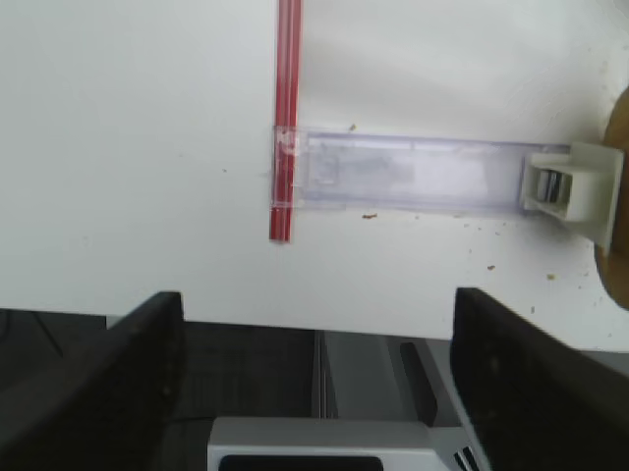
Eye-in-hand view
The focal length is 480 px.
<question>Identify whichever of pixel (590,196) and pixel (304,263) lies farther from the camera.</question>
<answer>pixel (304,263)</answer>
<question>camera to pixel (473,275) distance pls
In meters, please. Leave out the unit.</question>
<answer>0.250</answer>
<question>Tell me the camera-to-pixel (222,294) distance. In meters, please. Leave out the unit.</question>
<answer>0.255</answer>
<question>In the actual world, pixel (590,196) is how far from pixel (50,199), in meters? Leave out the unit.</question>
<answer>0.247</answer>
